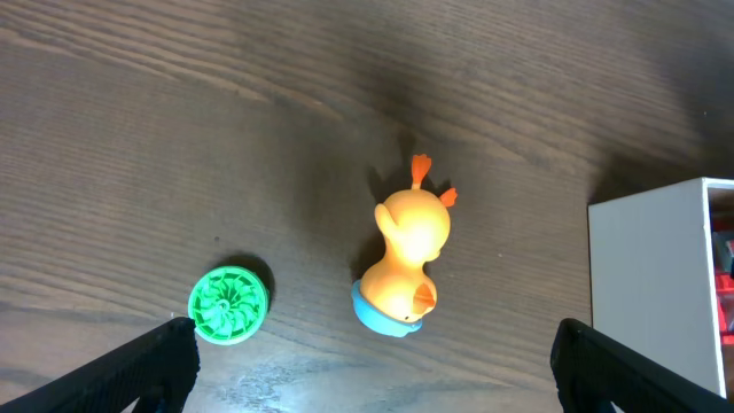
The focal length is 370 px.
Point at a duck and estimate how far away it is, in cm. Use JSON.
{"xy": [393, 293], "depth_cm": 23.9}
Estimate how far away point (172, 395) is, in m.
0.085
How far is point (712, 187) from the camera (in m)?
0.221
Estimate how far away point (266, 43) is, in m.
0.312
